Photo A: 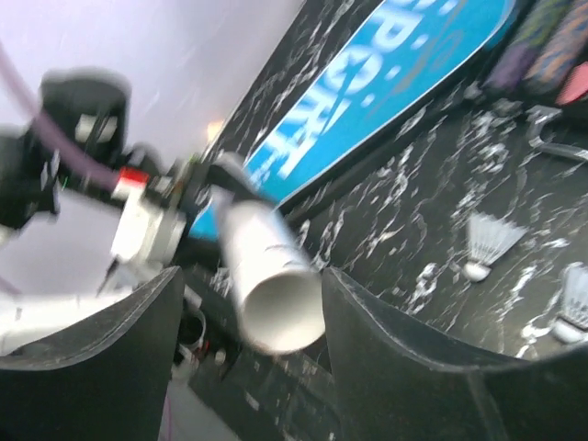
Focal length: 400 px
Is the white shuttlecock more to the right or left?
right

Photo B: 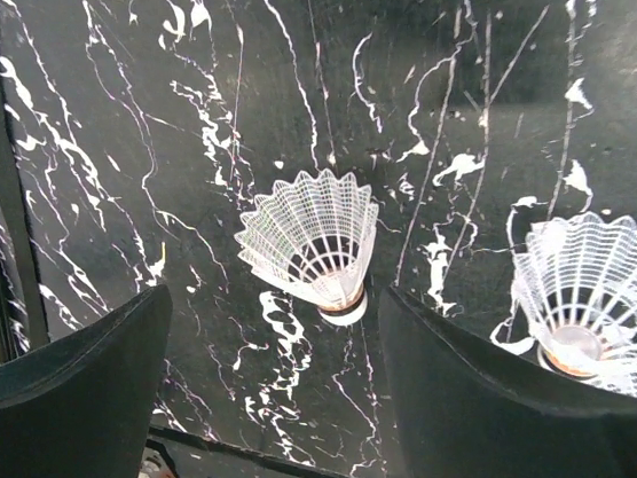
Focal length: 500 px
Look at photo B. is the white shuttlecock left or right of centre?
right

